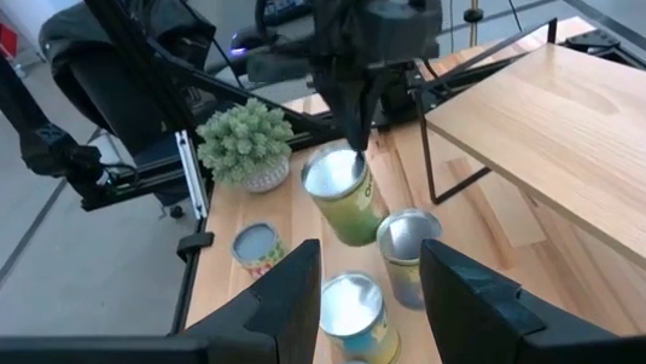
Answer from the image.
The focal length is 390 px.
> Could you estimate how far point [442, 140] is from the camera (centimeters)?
I'd say 62.9 cm.
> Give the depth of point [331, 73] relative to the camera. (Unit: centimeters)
Estimated at 33.7 cm.
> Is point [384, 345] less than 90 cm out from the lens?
yes
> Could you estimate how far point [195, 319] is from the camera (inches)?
It's roughly 20.8 in from the lens.
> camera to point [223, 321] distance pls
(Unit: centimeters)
Around 6.2 cm.
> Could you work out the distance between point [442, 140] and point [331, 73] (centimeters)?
Estimated: 34.8 cm.
